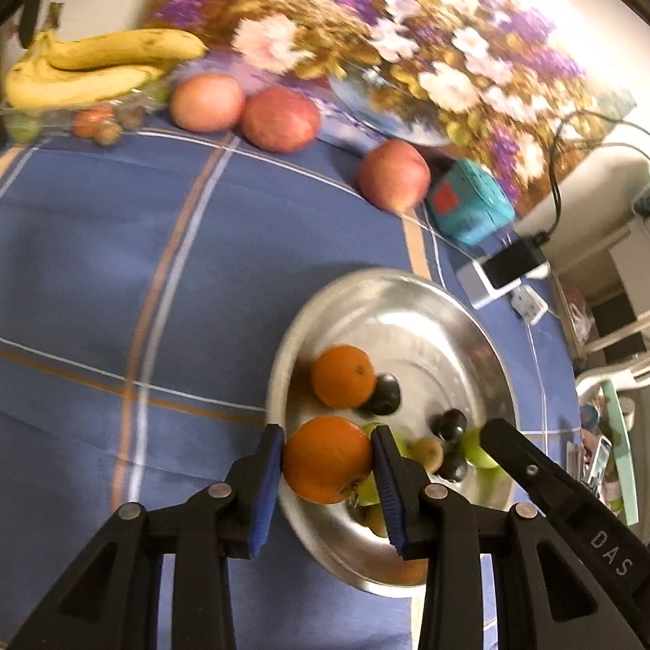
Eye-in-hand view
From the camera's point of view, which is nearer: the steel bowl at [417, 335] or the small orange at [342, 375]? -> The small orange
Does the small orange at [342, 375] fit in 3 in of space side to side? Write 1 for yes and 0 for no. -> 1
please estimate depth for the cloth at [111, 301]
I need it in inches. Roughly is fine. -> 6 in
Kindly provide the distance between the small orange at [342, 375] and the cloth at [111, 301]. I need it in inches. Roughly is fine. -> 6 in
